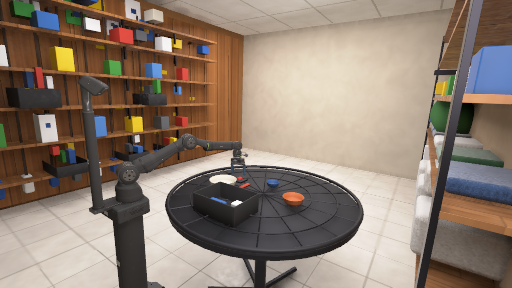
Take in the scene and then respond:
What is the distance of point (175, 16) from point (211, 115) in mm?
2123

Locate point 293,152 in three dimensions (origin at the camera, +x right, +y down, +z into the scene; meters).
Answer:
(0.934, 0.212, 6.006)

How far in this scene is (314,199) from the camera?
1669 millimetres

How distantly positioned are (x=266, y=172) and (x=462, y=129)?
241.7 centimetres

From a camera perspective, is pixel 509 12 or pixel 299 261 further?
pixel 299 261

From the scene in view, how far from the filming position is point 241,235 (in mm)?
1219

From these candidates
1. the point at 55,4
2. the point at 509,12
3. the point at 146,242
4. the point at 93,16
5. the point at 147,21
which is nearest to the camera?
the point at 509,12

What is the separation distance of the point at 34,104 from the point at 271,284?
3.127m

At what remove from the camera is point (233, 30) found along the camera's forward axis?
5841 millimetres

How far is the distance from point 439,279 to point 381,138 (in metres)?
3.803

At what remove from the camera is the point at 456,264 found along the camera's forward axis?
141.0 centimetres

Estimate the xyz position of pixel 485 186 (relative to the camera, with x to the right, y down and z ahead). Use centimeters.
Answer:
(109.6, 20.3, 115.2)

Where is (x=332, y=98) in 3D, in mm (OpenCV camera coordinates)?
(1670, -993, 5266)

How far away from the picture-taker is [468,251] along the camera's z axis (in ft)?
4.488

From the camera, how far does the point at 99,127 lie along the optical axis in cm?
340.7

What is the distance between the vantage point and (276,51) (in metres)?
5.856

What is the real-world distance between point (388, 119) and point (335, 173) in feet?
4.810

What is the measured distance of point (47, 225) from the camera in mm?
2706

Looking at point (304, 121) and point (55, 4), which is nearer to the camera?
point (55, 4)

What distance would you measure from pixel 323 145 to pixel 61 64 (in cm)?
481.7

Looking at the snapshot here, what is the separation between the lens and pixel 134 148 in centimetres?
385.9

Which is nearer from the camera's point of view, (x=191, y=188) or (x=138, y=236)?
(x=138, y=236)

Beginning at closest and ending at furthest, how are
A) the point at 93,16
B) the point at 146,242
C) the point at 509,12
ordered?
the point at 509,12
the point at 146,242
the point at 93,16
